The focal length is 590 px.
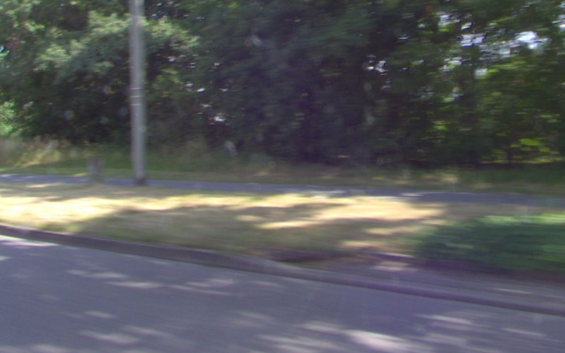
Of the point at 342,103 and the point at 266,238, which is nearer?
the point at 266,238

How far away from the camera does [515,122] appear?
1546cm

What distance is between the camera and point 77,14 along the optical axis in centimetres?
2898

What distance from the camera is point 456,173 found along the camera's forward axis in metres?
16.1

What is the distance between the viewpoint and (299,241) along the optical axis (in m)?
7.49

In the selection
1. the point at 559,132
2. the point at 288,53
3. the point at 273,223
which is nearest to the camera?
the point at 273,223

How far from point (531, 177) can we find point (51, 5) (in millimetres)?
21837

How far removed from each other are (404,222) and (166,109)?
2043cm

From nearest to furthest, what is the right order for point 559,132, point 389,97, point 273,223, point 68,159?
point 273,223 → point 559,132 → point 389,97 → point 68,159

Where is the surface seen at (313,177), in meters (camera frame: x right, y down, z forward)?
(0.89, 0.01, 16.59)

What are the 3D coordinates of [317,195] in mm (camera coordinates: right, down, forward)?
(738, 368, 12191)

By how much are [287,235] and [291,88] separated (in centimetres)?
1123

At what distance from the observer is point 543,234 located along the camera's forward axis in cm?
621

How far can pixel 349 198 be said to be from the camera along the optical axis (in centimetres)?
1163

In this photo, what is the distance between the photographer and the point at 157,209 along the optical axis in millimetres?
10957

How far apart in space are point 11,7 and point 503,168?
19550 millimetres

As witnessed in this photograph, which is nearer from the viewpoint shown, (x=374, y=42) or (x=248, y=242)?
(x=248, y=242)

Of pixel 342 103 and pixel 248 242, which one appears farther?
pixel 342 103

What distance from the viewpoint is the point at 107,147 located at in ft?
91.3

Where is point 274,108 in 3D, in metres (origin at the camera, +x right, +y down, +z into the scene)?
(-0.24, -2.02, 17.98)

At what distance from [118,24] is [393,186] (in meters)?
16.1

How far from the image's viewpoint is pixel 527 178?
1392 cm

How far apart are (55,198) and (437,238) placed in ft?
29.4
